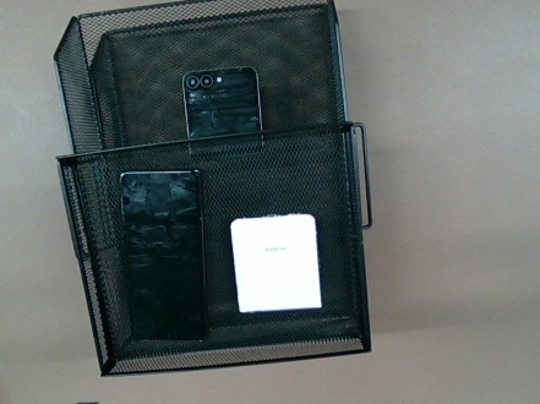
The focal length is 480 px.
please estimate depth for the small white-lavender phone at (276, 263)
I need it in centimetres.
41.3 centimetres
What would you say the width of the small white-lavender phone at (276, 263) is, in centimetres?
7.4 centimetres
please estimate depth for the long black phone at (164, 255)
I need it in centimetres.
42.4 centimetres
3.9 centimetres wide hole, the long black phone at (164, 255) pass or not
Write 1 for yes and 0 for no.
0
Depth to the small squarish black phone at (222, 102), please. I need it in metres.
0.448 metres
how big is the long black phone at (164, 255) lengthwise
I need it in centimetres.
15.5 centimetres
